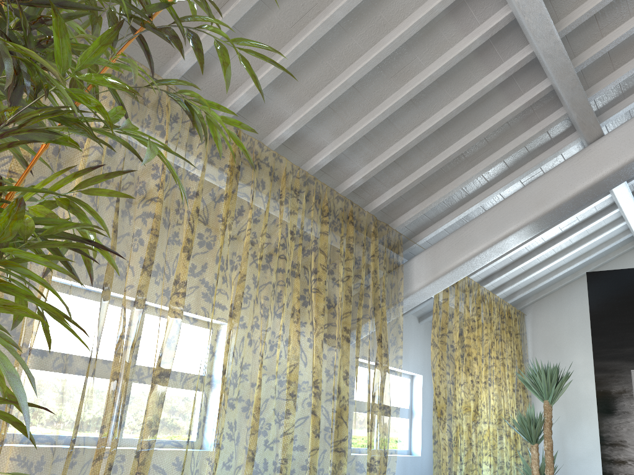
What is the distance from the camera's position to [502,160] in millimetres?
4527

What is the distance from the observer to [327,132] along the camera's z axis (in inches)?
149

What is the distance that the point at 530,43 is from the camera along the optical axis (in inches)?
137

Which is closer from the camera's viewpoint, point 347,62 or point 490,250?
point 347,62

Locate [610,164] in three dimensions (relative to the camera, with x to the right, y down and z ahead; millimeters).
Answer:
(2231, -557, 4170)

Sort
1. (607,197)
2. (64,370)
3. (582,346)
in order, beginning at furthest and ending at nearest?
(582,346) > (64,370) > (607,197)

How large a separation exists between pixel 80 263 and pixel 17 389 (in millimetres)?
7535

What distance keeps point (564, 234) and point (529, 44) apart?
3.05 metres

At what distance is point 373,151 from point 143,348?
16.8ft

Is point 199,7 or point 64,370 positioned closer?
point 199,7

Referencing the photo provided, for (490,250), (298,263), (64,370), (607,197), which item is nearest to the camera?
(490,250)

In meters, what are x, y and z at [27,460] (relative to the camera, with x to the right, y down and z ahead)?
(-3.26, 2.51, 6.17)

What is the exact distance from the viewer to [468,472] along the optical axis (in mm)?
15753

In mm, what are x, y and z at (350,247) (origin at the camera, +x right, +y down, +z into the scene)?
(857, 244, 13941)

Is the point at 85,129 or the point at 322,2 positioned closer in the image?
the point at 85,129

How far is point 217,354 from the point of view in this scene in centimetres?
788

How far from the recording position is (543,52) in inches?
133

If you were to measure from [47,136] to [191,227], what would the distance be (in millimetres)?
11273

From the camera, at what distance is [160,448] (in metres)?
7.19

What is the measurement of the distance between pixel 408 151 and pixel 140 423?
5300 millimetres

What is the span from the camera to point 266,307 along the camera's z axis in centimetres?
831

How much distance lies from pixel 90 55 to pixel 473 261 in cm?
421

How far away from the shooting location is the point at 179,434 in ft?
23.9
